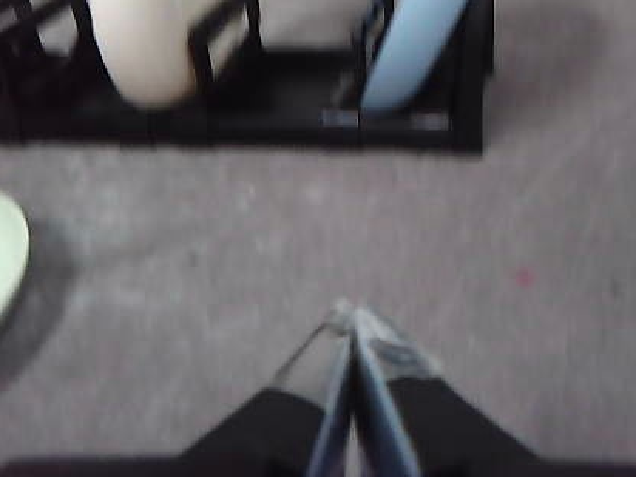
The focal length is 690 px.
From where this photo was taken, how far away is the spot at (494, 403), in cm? 26.0
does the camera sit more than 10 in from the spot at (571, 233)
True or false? true
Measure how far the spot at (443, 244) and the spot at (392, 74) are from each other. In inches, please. 3.8
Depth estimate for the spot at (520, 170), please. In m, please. 0.375
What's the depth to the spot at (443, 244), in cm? 33.5
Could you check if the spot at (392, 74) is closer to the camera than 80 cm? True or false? true
